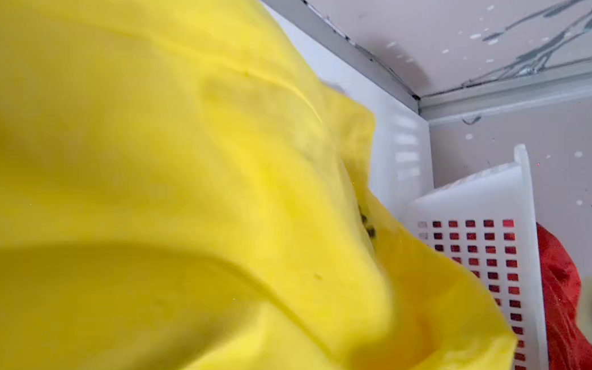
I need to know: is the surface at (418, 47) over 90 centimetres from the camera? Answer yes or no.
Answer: no
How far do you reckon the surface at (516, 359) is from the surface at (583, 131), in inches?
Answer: Just about 16.3 inches.
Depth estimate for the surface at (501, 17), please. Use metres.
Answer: It's 0.420 metres away.
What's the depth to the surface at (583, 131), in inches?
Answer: It's 24.4 inches away.
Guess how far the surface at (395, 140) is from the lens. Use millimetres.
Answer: Approximately 419 millimetres.
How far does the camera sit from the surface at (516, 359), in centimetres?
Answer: I'd say 33.6 centimetres.
